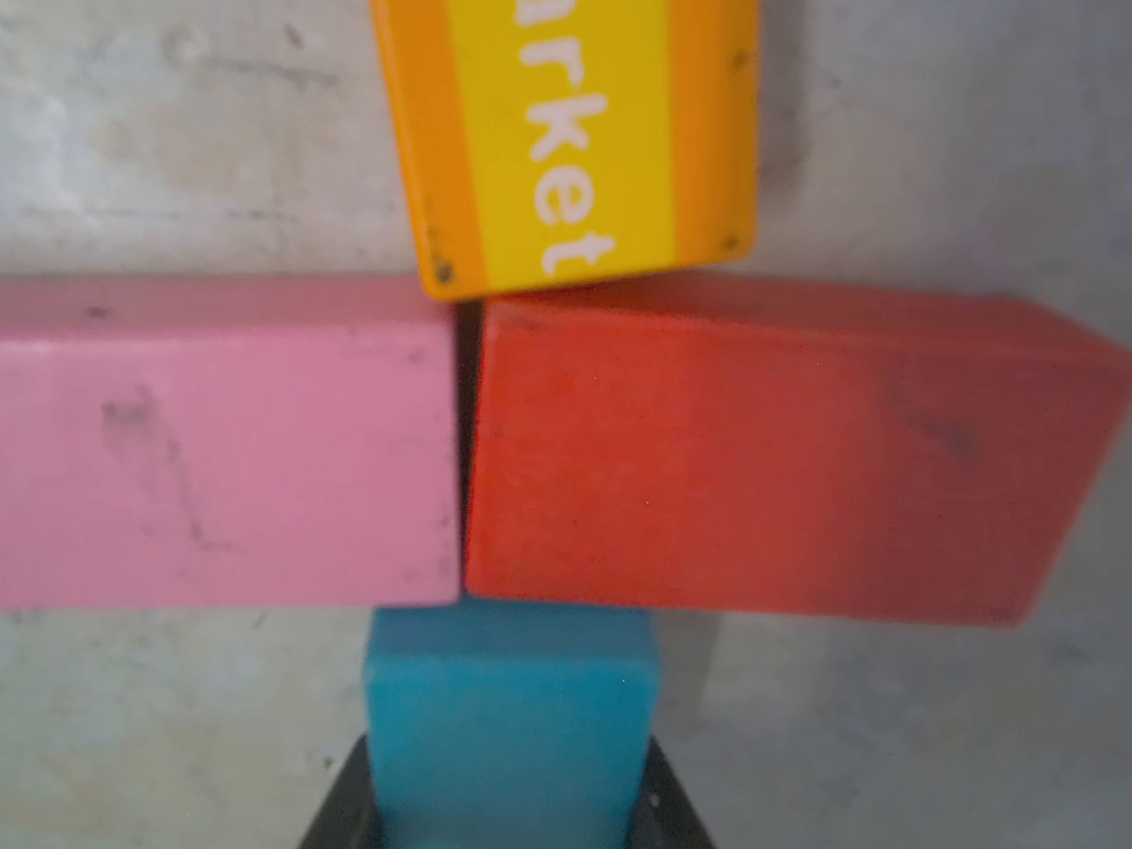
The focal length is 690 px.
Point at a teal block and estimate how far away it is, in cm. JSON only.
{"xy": [512, 695], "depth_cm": 7.0}
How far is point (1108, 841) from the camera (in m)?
0.111
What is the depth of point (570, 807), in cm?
7.6
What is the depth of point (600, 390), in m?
0.061
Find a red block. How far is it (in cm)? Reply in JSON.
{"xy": [777, 446], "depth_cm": 6.3}
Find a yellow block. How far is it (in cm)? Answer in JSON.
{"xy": [614, 110], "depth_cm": 5.4}
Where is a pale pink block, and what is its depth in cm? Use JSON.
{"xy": [50, 441], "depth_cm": 6.3}
